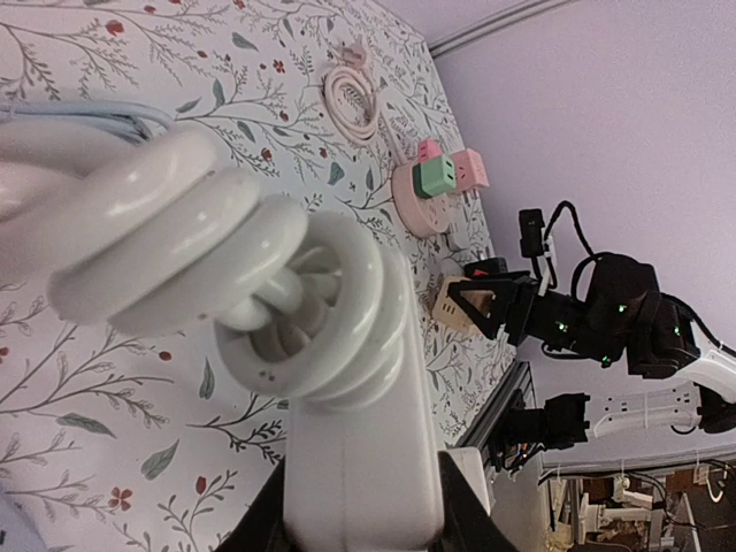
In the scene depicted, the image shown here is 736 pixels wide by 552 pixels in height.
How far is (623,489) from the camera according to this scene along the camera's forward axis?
100.3 cm

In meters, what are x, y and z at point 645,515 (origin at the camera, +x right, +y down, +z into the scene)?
(1.008, 0.880, 0.964)

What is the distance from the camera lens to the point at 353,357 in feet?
0.214

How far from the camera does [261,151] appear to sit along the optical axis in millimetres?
309

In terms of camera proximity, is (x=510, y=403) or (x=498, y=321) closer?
(x=498, y=321)

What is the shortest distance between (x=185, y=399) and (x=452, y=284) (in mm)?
319

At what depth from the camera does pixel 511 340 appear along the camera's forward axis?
0.397 m

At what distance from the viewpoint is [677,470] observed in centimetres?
59.1

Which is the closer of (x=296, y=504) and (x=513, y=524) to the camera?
(x=296, y=504)

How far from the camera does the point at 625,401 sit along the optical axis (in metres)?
0.496

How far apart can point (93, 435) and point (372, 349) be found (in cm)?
19.0

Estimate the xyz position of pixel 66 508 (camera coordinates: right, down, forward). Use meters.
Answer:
(-0.155, 0.124, 0.137)

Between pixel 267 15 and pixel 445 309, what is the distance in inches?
15.71

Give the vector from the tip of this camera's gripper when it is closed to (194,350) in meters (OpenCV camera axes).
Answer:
(-0.107, -0.002, 0.136)

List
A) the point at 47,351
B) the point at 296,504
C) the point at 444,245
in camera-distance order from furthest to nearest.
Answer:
1. the point at 444,245
2. the point at 47,351
3. the point at 296,504

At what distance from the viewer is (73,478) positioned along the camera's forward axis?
0.479 feet

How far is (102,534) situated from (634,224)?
0.847 metres

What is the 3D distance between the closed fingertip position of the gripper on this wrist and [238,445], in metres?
0.178

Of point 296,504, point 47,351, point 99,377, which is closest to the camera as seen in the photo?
point 296,504

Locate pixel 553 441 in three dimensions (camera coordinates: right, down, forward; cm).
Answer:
(30.3, 27.3, 53.9)

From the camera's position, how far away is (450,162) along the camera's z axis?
17.33 inches

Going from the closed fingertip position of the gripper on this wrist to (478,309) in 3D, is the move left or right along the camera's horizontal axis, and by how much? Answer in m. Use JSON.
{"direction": "right", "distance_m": 0.128}

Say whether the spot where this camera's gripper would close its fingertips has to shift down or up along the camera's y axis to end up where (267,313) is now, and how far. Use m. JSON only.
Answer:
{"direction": "up", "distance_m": 0.046}

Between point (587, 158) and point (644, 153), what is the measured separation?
120mm

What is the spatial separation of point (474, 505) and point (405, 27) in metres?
0.800

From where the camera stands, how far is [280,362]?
0.064m

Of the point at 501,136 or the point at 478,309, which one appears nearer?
the point at 478,309
